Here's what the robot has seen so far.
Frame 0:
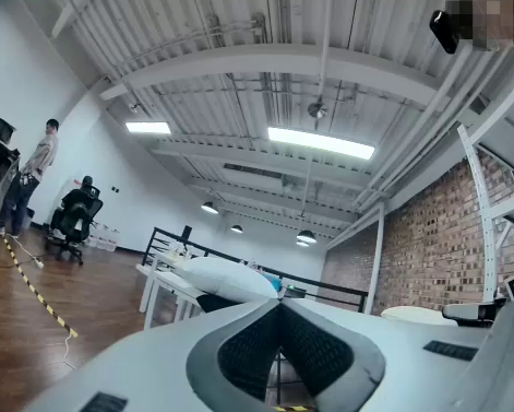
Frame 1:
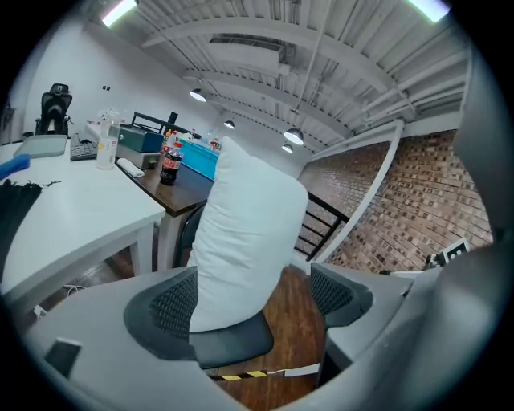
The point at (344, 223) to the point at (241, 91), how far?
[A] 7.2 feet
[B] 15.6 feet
[B]
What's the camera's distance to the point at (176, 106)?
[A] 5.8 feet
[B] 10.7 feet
[B]
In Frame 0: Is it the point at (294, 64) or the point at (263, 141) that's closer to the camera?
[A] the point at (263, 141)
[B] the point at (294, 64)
[B]
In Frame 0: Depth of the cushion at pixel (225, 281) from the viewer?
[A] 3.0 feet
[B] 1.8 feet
[A]
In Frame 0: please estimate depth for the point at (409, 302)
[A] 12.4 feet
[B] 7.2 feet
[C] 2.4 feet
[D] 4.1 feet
[D]
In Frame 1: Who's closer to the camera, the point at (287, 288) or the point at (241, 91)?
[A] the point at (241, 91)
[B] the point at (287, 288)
[B]
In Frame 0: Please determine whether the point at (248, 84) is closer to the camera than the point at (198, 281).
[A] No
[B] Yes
[A]
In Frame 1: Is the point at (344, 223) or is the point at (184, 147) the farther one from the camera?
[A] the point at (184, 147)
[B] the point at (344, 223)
[B]
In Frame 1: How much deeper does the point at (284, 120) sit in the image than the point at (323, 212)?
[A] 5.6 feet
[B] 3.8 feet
[A]
